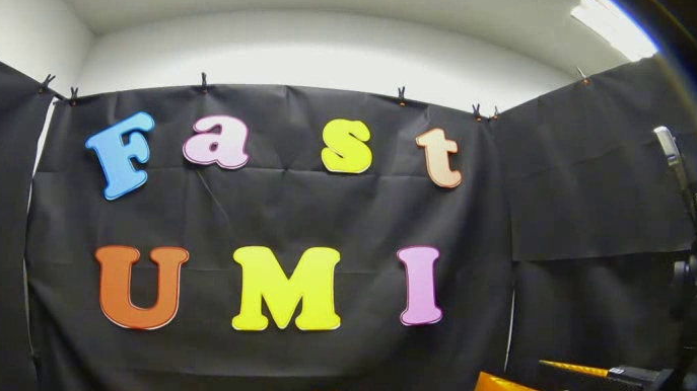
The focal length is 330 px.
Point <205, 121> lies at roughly 1030 millimetres from the camera.
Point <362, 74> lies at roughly 1289 millimetres from the camera.
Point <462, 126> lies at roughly 1203 millimetres from the camera.
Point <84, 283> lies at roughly 713 millimetres from the camera.
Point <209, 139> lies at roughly 1010 millimetres from the camera.
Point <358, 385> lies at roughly 853 millimetres from the camera.
